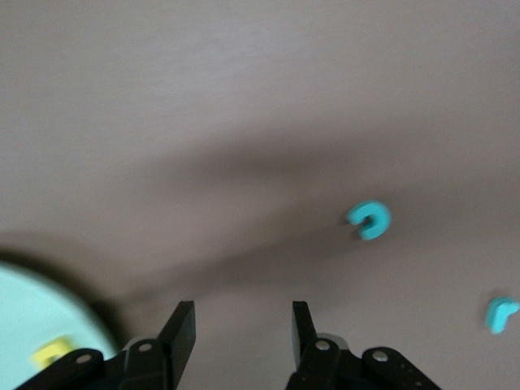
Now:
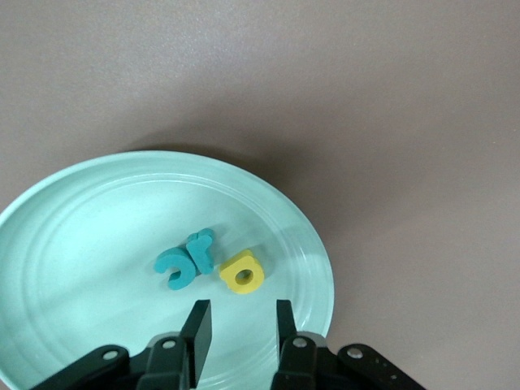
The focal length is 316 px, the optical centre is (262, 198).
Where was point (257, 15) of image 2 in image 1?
[84, 160]
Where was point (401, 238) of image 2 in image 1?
[218, 353]
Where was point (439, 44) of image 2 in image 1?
[245, 200]
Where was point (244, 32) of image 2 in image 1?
[73, 172]
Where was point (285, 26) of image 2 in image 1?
[107, 171]
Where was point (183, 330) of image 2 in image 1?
on the gripper
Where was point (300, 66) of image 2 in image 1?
[119, 202]
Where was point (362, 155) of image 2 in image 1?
[177, 278]
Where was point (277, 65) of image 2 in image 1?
[100, 199]
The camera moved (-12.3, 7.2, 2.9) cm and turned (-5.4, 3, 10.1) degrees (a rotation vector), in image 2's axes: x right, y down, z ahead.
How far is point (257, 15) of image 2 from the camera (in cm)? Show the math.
Match in image 1: (84, 160)
Lens distortion: small
With the camera's turn undone = (84, 160) rotated by (5.4, -3, -10.1) degrees = (53, 163)
Disparity in x = 53 − 257 = -204 px
Pixels from centre = 53 − 262 = -209 px
Depth = (focal length × move right − pixels from centre × move ahead) ÷ disparity = (316 × (-12.3) − (-209) × 2.9) ÷ (-204) = (-3886.8 − (-606.1)) ÷ (-204) = -3280.7 ÷ (-204) = 16.1 cm
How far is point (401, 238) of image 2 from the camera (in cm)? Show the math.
Match in image 1: (218, 353)
Lens distortion: small
With the camera's turn undone = (218, 353) rotated by (5.4, -3, -10.1) degrees = (228, 325)
Disparity in x = 228 − 401 = -173 px
Pixels from centre = 228 − 262 = -34 px
Depth = (focal length × move right − pixels from centre × move ahead) ÷ disparity = (316 × (-12.3) − (-34) × 2.9) ÷ (-173) = (-3886.8 − (-98.6)) ÷ (-173) = -3788.2 ÷ (-173) = 21.9 cm
